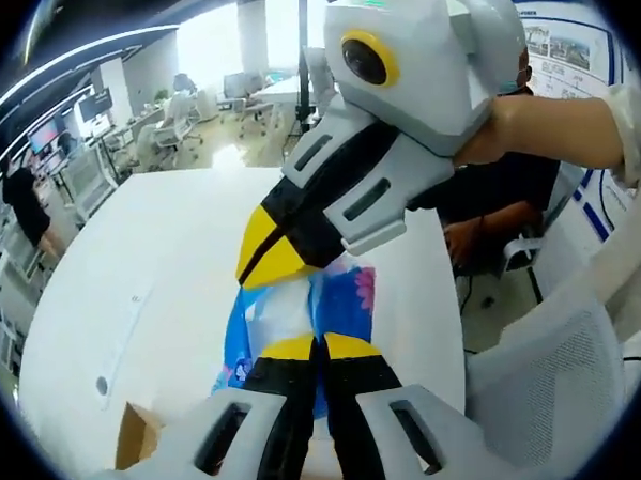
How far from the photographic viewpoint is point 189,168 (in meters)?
2.37

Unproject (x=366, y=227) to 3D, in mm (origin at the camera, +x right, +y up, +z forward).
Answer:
(21, 6, 101)

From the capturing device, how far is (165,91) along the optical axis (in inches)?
109.20

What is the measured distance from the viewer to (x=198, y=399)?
230mm

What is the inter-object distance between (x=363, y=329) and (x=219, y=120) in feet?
15.55

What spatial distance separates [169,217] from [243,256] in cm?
52.1

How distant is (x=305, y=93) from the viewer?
722mm

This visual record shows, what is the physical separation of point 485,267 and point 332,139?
2.809ft

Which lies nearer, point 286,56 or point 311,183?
point 311,183

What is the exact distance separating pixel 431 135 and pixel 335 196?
2.29 inches

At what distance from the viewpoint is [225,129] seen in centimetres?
329.0

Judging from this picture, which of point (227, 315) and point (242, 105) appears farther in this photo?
point (242, 105)

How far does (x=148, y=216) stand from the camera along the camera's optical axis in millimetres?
515

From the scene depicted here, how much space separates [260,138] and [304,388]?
328.4 cm

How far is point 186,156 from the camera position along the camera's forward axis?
2568 millimetres

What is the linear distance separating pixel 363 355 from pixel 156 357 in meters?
0.37

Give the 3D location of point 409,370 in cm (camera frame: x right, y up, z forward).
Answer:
(12.4, -18.4, 26.1)

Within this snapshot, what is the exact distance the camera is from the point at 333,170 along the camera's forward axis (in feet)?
0.39

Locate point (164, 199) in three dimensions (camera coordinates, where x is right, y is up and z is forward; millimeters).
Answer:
(-482, 121, 568)

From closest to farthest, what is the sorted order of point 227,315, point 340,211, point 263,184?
point 340,211 < point 227,315 < point 263,184

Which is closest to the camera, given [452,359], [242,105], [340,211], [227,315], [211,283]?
[340,211]

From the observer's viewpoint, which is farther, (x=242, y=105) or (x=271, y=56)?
(x=271, y=56)

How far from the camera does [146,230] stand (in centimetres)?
47.6
